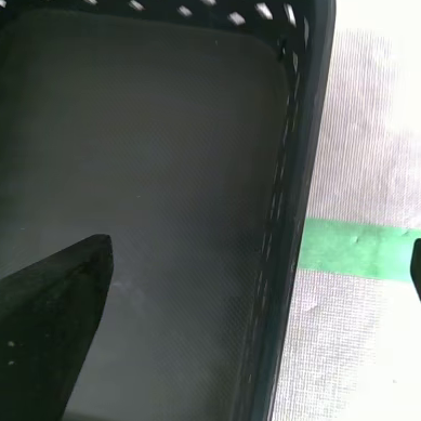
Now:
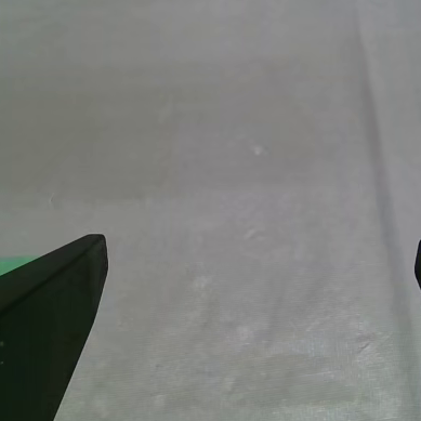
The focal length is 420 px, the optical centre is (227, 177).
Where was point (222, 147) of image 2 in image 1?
out of view
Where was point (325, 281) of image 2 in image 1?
out of view
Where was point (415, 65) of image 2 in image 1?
out of view
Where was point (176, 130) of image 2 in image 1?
out of view
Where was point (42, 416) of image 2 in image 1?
on the gripper
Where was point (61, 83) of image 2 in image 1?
out of view
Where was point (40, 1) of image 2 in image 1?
out of view
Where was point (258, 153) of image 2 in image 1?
out of view
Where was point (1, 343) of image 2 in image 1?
on the gripper
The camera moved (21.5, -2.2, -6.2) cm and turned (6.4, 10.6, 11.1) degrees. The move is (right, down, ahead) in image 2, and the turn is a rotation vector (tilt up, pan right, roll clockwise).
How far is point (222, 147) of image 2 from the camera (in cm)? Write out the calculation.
Same point in image 1: out of view, so can't triangulate
Depth by eye ≈ 24.6 cm
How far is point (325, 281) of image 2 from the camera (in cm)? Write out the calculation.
Same point in image 1: out of view, so can't triangulate
Depth by eye ≈ 23.3 cm
